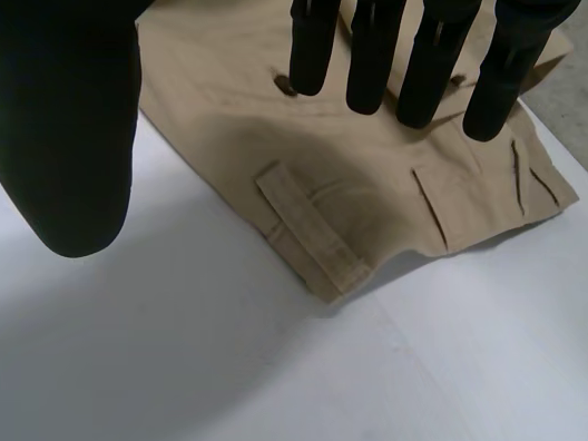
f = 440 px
Operator: Range to pixel <297, 379>?
Robot: 157 mm
Operator: Given pixel <567, 408> and pixel <264, 284>, return the one closer to the camera.
Robot: pixel <264, 284>
Operator: At what distance from the camera does pixel <582, 395> appear?
Robot: 247 mm
Operator: i need the depth for pixel <467, 372>
Robot: 206 mm
Operator: i need the depth for pixel <476, 337>
Robot: 226 mm
Operator: Work out how far pixel <421, 319> is from the camera's viewpoint.
Robot: 212 mm
